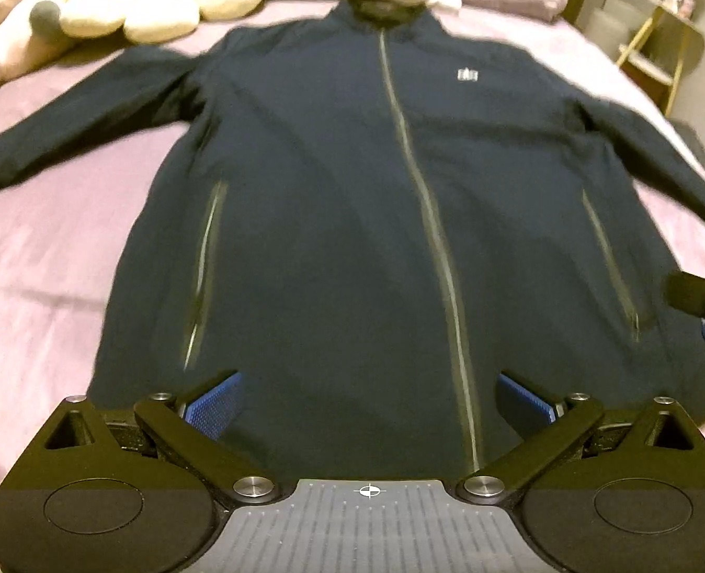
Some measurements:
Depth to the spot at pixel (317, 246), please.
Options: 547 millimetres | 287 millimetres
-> 287 millimetres
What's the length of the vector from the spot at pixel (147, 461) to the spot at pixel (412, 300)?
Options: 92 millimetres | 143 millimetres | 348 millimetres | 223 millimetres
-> 223 millimetres
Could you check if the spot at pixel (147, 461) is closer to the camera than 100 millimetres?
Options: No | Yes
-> Yes
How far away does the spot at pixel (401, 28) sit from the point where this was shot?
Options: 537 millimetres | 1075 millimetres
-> 537 millimetres
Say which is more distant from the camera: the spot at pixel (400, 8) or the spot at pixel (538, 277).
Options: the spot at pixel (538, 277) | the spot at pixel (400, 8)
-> the spot at pixel (400, 8)
